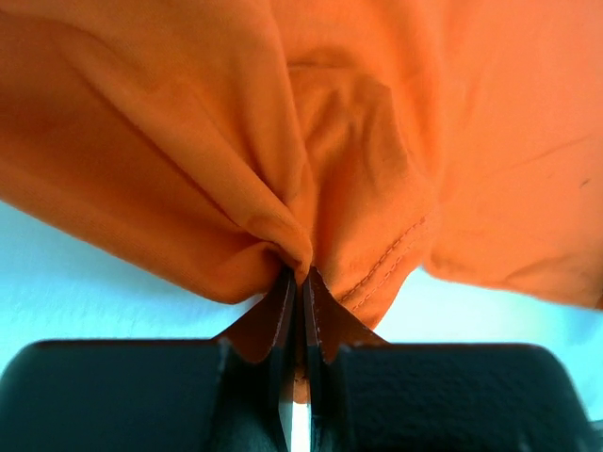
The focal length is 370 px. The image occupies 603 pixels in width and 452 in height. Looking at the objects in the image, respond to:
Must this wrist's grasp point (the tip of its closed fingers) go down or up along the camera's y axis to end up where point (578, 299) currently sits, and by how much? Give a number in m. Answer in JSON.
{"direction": "down", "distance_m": 0.034}

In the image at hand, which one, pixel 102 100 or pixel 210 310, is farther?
pixel 210 310

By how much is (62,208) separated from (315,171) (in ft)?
0.267

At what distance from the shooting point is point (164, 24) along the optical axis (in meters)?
0.104

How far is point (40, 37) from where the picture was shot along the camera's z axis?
9.6 centimetres

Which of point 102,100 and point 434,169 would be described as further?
point 434,169

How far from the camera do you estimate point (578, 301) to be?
0.910ft

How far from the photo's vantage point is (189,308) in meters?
0.138

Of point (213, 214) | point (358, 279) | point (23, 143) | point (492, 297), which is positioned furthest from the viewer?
point (492, 297)

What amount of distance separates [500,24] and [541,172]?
0.086 m

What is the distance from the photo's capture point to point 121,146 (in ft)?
0.370

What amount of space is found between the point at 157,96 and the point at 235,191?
37mm

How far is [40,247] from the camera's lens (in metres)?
0.108

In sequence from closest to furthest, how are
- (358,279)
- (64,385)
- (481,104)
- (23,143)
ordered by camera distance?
(64,385)
(23,143)
(358,279)
(481,104)

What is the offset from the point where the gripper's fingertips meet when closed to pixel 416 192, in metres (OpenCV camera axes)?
(0.049, -0.033, 0.004)

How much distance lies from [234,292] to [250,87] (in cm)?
7.1

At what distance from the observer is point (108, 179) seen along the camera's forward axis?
0.373ft

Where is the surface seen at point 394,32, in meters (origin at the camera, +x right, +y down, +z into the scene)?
(0.034, -0.076, 0.139)

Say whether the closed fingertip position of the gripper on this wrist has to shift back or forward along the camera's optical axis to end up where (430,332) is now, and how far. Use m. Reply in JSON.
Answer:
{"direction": "forward", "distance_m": 0.063}

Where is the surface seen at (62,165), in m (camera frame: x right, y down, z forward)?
(-0.070, -0.019, 0.106)

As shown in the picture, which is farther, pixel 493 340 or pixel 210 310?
pixel 493 340

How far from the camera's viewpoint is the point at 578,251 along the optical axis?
24.6 centimetres

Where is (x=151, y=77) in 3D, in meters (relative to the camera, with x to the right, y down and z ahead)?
(-0.045, -0.046, 0.109)

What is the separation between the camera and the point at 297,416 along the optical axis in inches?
6.72

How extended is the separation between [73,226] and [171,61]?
0.057 metres

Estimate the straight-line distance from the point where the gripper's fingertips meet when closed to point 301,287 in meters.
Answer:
0.020

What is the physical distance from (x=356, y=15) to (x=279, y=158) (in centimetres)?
5.7
